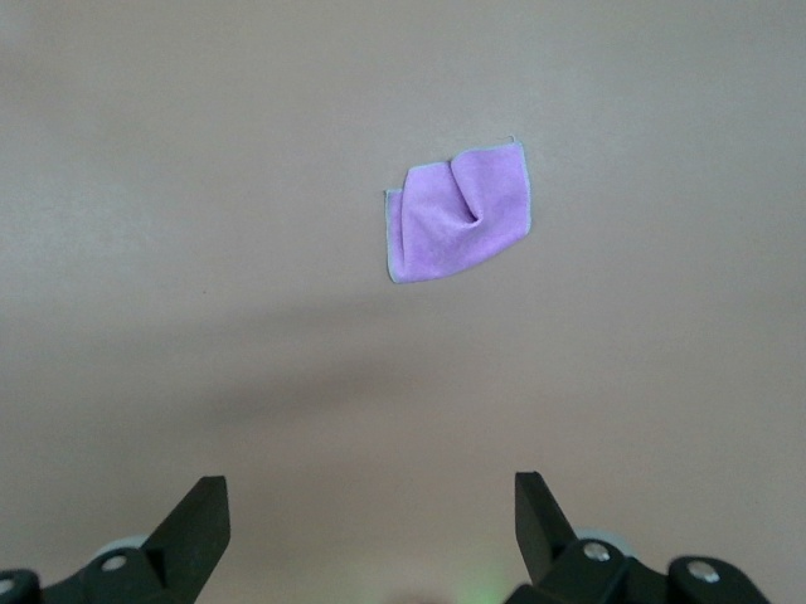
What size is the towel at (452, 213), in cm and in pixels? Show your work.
Real size ≈ 17.6 cm
Endpoints: (387, 227), (529, 198)
Apparent size = √((529 - 387)² + (227 - 198)²) = 145 px
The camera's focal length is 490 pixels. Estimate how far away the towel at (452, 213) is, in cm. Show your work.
Depth = focal length · real size / apparent size = 490 · 17.6 / 145 = 59.5 cm
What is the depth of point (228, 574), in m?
0.69
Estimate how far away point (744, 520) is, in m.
0.67
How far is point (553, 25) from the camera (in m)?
0.56
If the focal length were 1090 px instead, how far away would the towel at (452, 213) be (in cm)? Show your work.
Depth = focal length · real size / apparent size = 1090 · 17.6 / 145 = 132.3 cm
